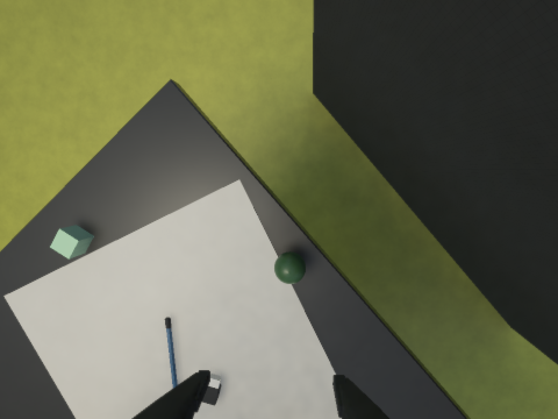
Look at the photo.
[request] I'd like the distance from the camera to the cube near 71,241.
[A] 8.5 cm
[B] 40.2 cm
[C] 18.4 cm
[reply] B
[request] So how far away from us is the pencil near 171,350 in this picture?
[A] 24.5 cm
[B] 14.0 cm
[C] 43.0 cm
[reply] C
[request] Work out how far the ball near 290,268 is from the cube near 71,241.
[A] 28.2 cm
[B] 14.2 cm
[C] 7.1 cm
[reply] A
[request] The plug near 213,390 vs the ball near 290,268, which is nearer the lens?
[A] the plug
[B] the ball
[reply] B
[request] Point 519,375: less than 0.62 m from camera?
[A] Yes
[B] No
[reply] B
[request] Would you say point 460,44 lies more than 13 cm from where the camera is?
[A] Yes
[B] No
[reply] A
